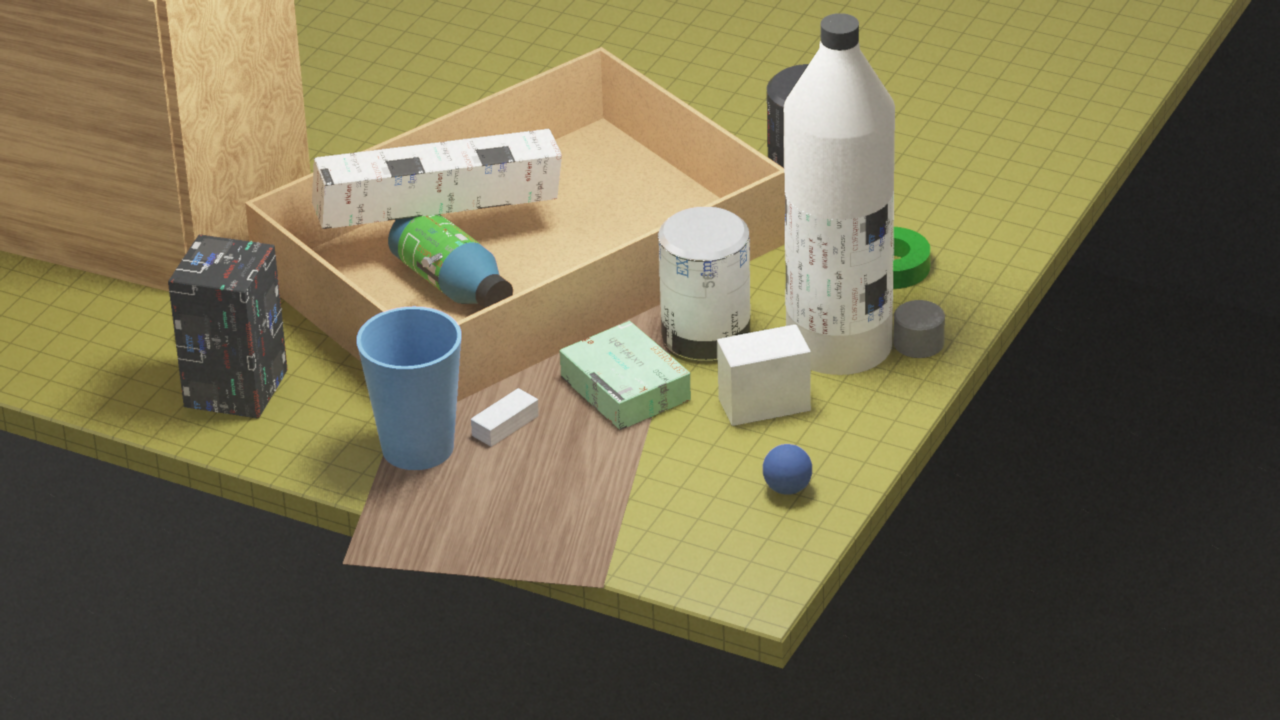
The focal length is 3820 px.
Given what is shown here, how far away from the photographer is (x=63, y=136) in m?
3.21

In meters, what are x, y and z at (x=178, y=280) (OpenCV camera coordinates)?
(-0.369, -0.064, 3.050)

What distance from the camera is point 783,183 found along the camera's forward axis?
3.25m

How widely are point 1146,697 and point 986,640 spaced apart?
0.19 m

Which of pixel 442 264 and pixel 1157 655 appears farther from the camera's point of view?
pixel 1157 655

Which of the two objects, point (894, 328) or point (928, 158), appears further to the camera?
point (928, 158)

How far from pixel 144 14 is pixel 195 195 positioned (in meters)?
0.18

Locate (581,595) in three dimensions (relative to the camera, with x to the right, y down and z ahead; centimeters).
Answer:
(-4.5, 18.2, 294.6)

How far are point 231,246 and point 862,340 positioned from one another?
1.703 feet

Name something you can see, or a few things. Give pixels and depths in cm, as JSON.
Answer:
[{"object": "box", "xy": [228, 325], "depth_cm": 306.0}, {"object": "cup", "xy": [412, 383], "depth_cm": 298.6}]

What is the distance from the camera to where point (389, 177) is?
3.20 m

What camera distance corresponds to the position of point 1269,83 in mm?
4512

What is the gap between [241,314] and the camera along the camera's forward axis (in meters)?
3.05

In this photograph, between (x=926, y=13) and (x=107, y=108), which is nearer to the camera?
(x=107, y=108)

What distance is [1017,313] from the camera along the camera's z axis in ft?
10.52

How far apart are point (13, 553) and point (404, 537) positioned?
1.52 meters

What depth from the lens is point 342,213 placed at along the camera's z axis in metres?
3.21

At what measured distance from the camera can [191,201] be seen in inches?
125.81
